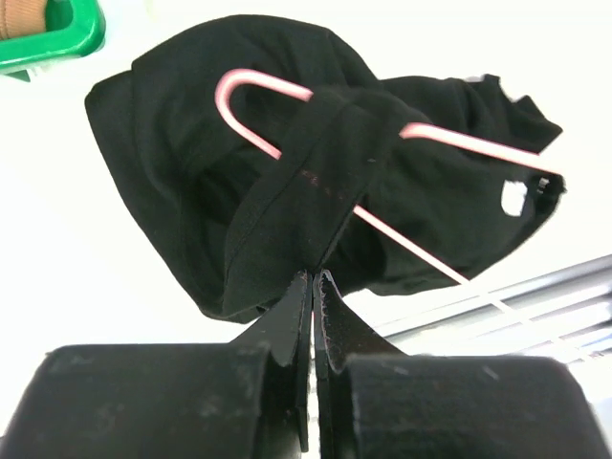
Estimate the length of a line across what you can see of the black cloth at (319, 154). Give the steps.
Physical size ≈ 29.8 cm
Endpoints: (119, 189), (543, 117)
Size in the image = √((543 − 119)² + (189 − 117)²) = 430 px
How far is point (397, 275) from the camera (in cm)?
25.1
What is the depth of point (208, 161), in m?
0.223
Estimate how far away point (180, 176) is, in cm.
22.0
